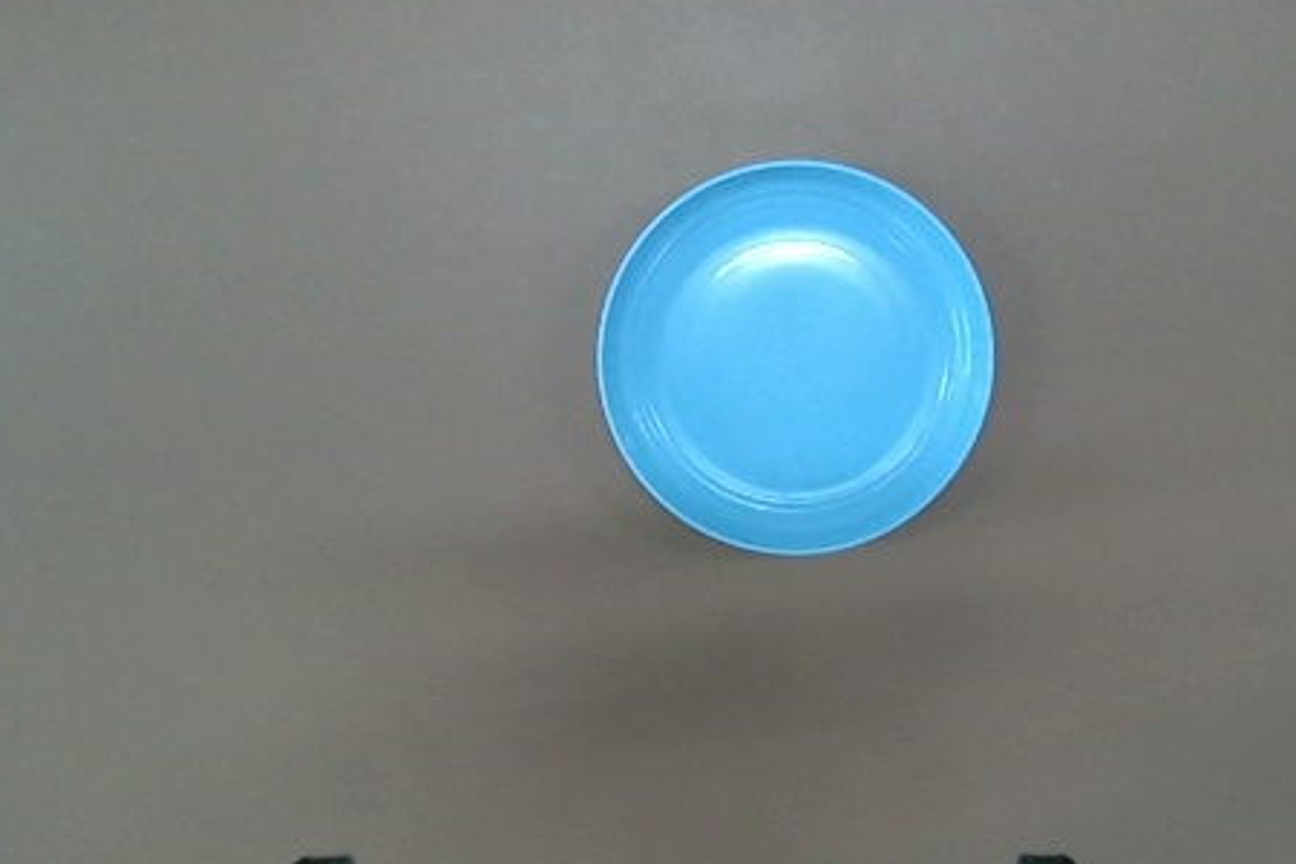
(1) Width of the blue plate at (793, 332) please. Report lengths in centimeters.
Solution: 19.7 centimeters
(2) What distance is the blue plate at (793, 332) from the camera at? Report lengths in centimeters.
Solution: 57.3 centimeters
